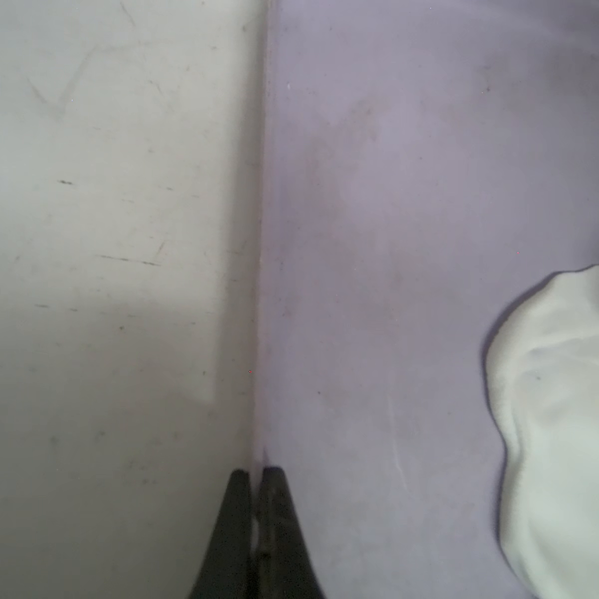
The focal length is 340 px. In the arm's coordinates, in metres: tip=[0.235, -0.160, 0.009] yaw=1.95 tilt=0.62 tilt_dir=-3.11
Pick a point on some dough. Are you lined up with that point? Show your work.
Dough: at (585, 415)
Spot straight below the gripper: (247, 479)
Offset right in the picture ≈ 0.119 m
Offset up in the picture ≈ 0.012 m
Picture right, in the arm's axes = (cos(yaw), sin(yaw)) = (cos(1.95), sin(1.95)) = (-0.370, 0.929)
Picture up, in the arm's axes = (-sin(yaw), cos(yaw)) = (-0.929, -0.370)
Move = offset right * picture right + offset up * picture up = 0.119 * (-0.370, 0.929) + 0.012 * (-0.929, -0.370) = (-0.055, 0.106) m
Goal = tip + move = (0.235, -0.160) + (-0.055, 0.106) = (0.180, -0.054) m
Length of the move = sqrt((-0.055)^2 + 0.106^2) = 0.119 m
Lined up (within 0.02 m)? 0.119 >= 0.02, so no
